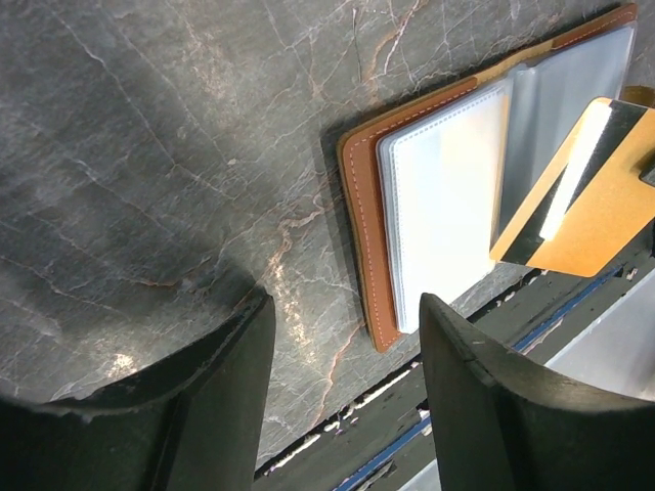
Prompt: Quick one: how much further out is point (644, 45) than point (78, 282)?
Response: Around 9.4 cm

Prompt: Depth comparison between point (321, 91) and point (31, 105): which is farther?
Response: Point (321, 91)

Prompt: Camera distance of point (191, 172)?
Response: Around 11.7 cm

Prompt: Please report the distance between the lens and point (238, 36).
Response: Around 10.7 cm

Prompt: Point (335, 74) is how far from the camera?
Response: Around 12.5 cm

